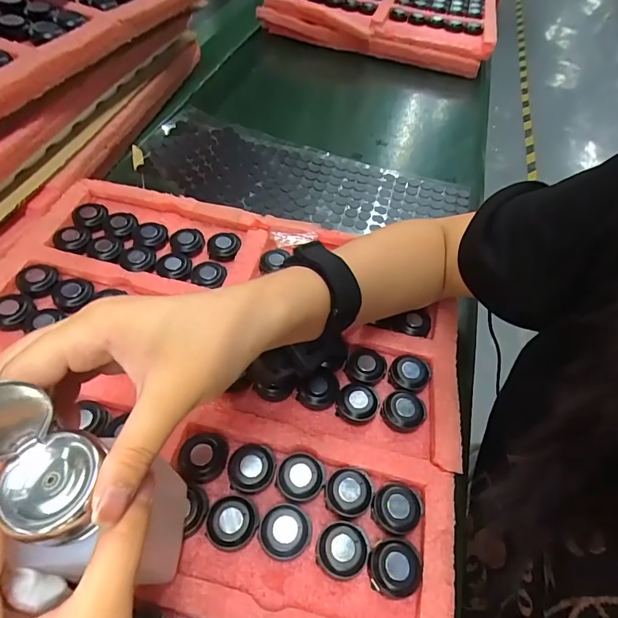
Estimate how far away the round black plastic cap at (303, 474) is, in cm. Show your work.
Opposite edges: (300, 452), (300, 503)
Actual size ~ 3.2 cm
Apparent size = 503 - 452 = 51 px
Focal length ~ 420 px
Depth = focal length * actual size / apparent size = 420 * 3.2 / 51 = 26.4 cm
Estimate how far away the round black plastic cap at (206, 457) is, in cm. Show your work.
Opposite edges: (204, 431), (204, 484)
Actual size ~ 3.3 cm
Apparent size = 484 - 431 = 53 px
Depth = focal length * actual size / apparent size = 420 * 3.3 / 53 = 26.2 cm
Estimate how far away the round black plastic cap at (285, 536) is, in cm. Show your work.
Opposite edges: (284, 504), (284, 560)
Actual size ~ 3.3 cm
Apparent size = 560 - 504 = 56 px
Depth = focal length * actual size / apparent size = 420 * 3.3 / 56 = 24.8 cm
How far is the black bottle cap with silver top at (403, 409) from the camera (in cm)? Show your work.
Opposite edges: (380, 411), (426, 411)
Actual size ~ 3.3 cm
Apparent size = 426 - 380 = 46 px
Depth = focal length * actual size / apparent size = 420 * 3.3 / 46 = 30.1 cm
